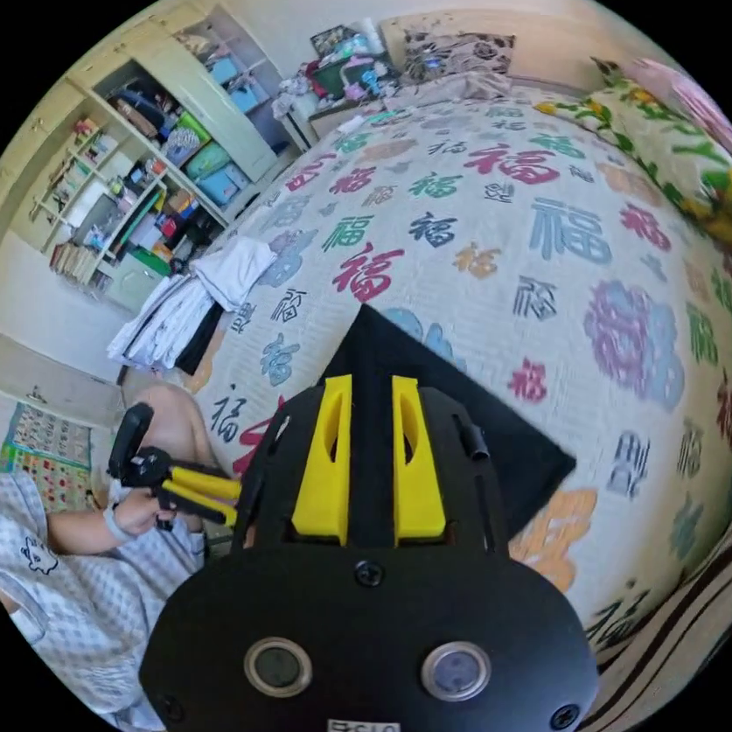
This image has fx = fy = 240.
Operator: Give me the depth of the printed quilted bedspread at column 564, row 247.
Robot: About 0.277 m.
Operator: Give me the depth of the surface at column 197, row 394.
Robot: About 0.463 m.
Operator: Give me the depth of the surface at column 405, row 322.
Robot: About 0.328 m.
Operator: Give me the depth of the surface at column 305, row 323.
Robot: About 0.402 m.
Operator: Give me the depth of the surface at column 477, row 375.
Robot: About 0.269 m.
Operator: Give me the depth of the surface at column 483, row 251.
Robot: About 0.323 m.
